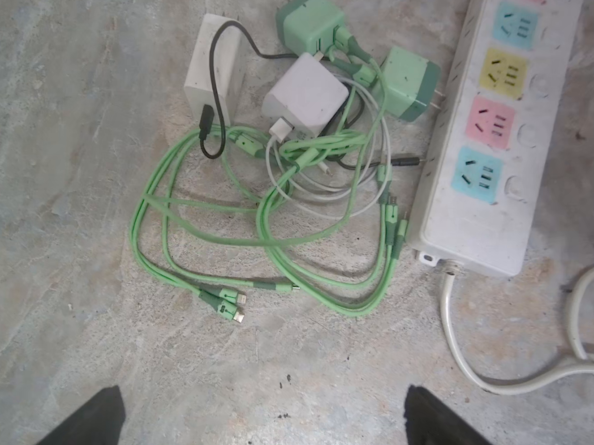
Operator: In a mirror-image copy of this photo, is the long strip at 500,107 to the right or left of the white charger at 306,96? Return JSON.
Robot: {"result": "left"}
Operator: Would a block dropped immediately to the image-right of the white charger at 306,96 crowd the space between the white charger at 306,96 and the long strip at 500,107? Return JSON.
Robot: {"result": "yes"}
